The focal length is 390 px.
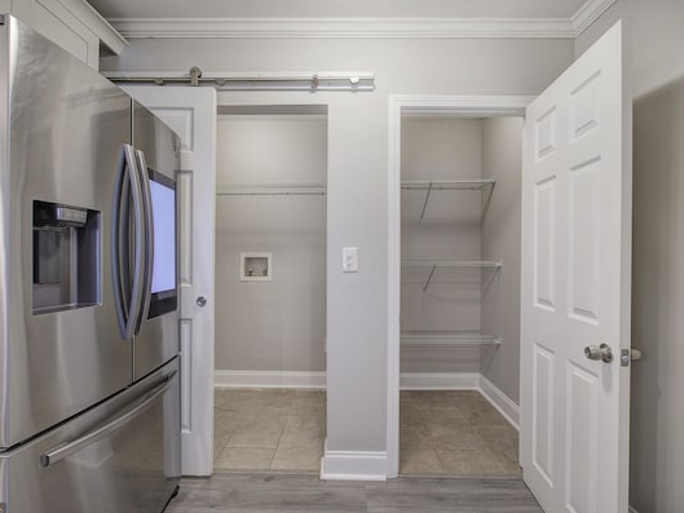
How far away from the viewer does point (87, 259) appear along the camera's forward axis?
1.26m

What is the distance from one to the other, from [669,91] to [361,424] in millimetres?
2036

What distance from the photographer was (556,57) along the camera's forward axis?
2158mm

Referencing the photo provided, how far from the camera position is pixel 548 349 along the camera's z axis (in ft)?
5.84

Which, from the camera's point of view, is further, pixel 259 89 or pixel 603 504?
pixel 259 89

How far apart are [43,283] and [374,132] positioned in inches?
64.4

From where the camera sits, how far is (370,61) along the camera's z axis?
7.02 ft

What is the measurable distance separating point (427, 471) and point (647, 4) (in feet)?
8.05

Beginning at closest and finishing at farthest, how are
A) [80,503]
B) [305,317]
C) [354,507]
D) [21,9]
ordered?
1. [80,503]
2. [21,9]
3. [354,507]
4. [305,317]

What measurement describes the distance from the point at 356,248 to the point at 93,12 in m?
1.77

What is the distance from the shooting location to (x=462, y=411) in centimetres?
301

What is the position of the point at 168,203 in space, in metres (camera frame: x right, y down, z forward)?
(-0.82, -0.25, 1.82)

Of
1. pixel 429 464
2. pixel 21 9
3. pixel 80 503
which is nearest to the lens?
pixel 80 503

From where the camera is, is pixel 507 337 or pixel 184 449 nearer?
pixel 184 449

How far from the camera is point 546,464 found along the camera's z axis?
1.79 metres

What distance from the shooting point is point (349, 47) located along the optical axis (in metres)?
2.14

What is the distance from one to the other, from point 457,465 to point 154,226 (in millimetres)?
2065

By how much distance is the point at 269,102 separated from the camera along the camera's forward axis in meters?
2.13

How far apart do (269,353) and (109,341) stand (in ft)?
7.56

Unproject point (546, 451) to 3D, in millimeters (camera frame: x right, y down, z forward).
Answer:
(941, 899, 1791)

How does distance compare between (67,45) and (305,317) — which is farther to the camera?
(305,317)

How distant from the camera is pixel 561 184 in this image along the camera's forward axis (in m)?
1.67

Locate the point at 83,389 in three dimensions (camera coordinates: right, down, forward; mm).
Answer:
(-801, 412, 1191)
